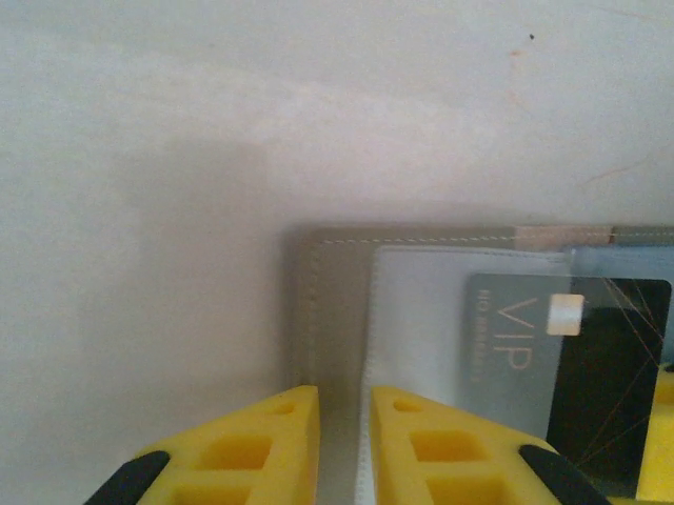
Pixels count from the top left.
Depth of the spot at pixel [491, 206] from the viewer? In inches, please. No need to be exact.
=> 5
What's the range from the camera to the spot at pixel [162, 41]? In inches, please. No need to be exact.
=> 3
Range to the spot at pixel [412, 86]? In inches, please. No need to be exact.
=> 4
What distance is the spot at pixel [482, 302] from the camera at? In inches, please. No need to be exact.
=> 4
